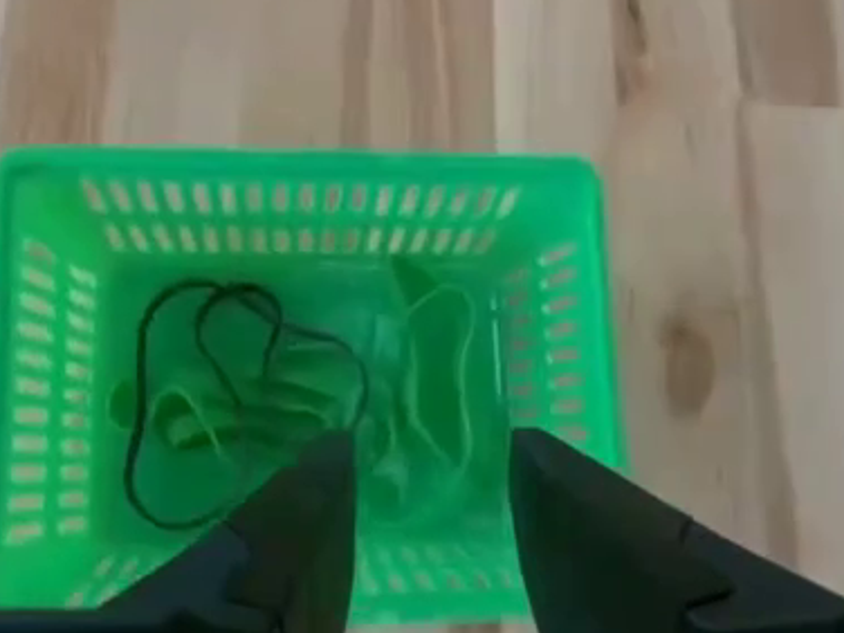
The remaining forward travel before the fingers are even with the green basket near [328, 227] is 11.3 centimetres.
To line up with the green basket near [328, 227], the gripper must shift left.
